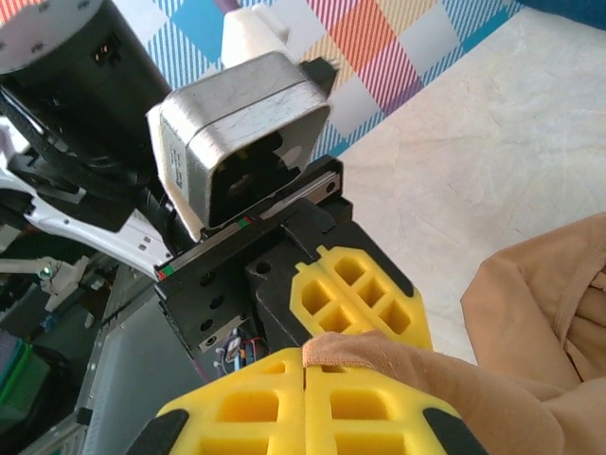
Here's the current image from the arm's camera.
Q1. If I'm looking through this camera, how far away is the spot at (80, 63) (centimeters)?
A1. It's about 14.0 cm away.

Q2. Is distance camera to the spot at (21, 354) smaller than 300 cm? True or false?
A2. True

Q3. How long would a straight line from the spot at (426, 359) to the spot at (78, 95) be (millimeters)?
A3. Close to 157 mm.

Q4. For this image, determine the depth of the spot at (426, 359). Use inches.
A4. I'd say 3.9 in.

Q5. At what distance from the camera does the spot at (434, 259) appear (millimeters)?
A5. Approximately 414 mm.

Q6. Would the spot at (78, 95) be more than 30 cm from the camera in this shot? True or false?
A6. False

